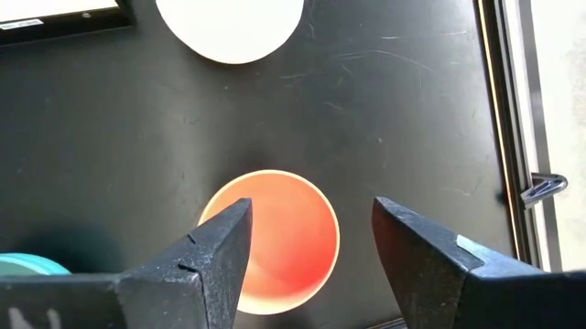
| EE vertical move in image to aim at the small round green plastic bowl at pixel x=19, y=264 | down |
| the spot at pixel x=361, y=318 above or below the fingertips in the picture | below |
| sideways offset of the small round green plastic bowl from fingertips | 10.6 inches left |
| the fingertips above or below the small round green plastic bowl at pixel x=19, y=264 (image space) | above |
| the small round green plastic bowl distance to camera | 11.0 inches |
